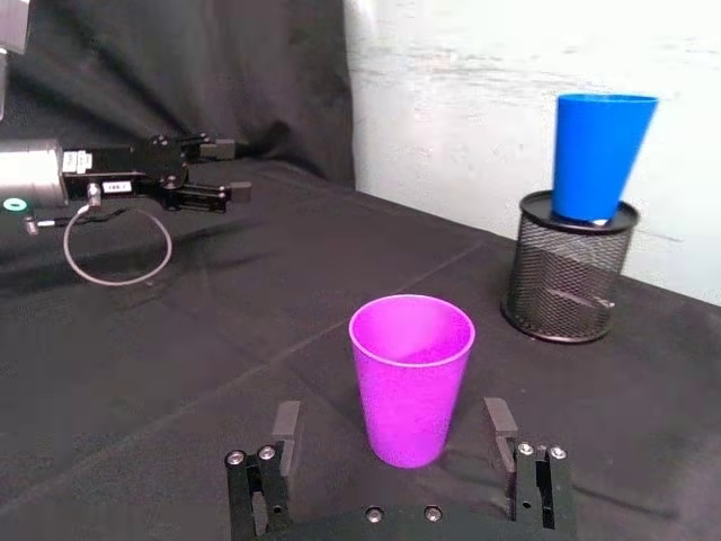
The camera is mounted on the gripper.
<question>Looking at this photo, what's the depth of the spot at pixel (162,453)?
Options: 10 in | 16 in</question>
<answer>10 in</answer>
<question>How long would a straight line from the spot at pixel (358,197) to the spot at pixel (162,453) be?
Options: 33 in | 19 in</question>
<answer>19 in</answer>
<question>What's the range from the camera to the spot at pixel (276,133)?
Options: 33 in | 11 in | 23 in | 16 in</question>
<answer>33 in</answer>
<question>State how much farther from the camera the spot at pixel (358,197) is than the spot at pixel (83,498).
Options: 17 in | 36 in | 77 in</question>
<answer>17 in</answer>
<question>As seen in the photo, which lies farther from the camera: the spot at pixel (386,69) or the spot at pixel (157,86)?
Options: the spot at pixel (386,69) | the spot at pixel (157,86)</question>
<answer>the spot at pixel (386,69)</answer>
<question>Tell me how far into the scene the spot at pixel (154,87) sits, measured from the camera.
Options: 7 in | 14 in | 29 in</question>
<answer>29 in</answer>
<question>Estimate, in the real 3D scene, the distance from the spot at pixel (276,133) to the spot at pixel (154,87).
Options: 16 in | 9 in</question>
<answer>9 in</answer>
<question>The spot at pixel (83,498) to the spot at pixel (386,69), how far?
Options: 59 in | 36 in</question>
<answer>36 in</answer>
